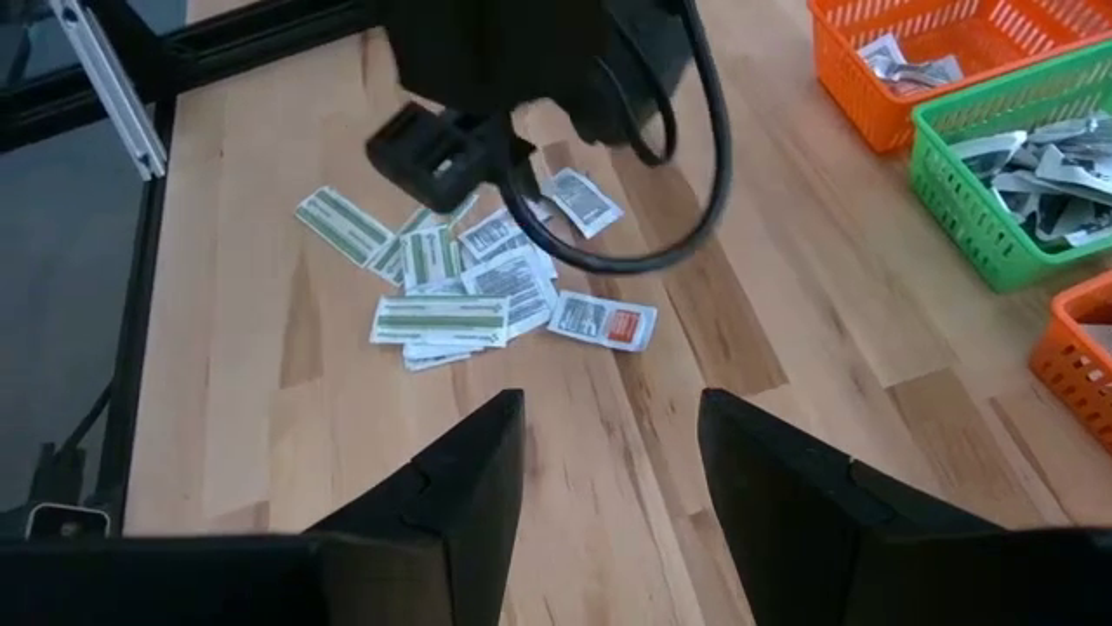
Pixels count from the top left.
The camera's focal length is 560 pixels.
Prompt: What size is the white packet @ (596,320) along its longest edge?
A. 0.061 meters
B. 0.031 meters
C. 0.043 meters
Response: A

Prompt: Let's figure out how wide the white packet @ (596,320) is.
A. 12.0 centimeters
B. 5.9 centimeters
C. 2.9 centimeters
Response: C

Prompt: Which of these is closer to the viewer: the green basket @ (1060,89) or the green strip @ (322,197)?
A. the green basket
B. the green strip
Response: A

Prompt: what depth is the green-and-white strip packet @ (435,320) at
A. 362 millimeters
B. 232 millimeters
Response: A

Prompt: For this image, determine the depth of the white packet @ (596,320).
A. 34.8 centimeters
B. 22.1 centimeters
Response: A

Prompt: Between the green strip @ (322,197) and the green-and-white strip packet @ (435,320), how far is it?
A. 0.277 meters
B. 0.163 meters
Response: B

